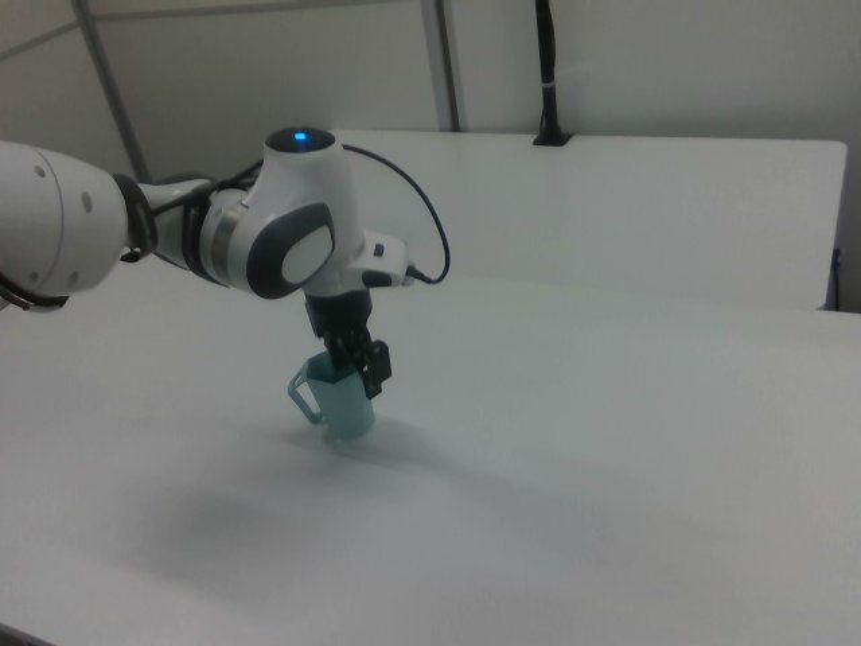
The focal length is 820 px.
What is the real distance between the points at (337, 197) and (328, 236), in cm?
4.2
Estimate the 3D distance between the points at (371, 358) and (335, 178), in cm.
22.5
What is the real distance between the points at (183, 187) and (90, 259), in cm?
24.1
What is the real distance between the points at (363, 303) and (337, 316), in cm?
3.5
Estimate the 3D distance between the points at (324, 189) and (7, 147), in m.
0.314
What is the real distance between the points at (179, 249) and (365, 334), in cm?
24.3
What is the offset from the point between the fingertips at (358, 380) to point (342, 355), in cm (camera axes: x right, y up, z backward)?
-2.2, 3.1, -1.0
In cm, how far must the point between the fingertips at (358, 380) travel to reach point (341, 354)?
4.1
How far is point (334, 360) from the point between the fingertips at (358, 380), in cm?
4.1
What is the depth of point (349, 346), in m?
0.967
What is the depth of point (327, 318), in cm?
92.3
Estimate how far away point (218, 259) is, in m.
0.774
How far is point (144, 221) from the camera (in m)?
0.771
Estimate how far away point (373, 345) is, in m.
0.941
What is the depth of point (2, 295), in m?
0.562
